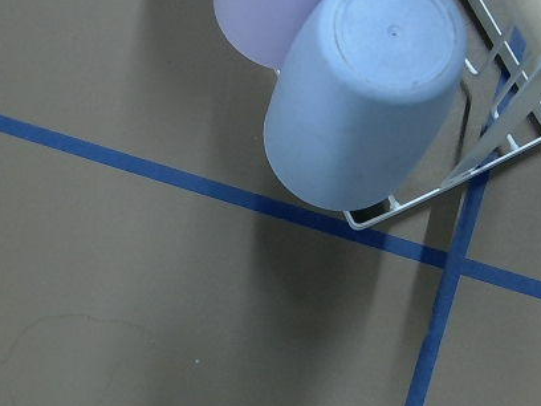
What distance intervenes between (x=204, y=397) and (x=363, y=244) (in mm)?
126

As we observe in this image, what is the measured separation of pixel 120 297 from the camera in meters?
0.360

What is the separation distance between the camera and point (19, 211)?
0.375 metres

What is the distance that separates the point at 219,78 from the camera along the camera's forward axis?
1.248 feet

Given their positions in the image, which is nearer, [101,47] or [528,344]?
[528,344]

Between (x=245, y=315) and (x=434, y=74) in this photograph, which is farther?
(x=245, y=315)

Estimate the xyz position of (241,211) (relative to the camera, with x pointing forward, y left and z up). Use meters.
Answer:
(0.364, 0.017, -0.005)

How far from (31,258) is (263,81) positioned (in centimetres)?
17.3

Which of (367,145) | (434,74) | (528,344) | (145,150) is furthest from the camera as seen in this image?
(145,150)

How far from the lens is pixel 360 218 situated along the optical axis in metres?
0.356

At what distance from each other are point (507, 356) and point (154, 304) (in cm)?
20.4

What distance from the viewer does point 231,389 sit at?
34.5 centimetres

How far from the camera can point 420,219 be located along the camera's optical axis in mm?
354

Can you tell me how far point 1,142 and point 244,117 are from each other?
5.80 inches

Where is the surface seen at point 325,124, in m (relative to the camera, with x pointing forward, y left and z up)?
(0.227, -0.020, 0.029)

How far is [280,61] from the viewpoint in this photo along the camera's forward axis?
30.8cm

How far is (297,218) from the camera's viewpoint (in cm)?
36.0

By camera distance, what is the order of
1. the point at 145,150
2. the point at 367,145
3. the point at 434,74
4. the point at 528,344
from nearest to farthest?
1. the point at 434,74
2. the point at 367,145
3. the point at 528,344
4. the point at 145,150

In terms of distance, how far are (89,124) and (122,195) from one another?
50 millimetres

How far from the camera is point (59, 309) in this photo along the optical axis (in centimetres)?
36.1

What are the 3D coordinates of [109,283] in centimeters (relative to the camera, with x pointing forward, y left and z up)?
(36.2, 9.3, -4.7)

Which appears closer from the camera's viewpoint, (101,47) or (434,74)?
(434,74)

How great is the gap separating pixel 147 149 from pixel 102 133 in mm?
29
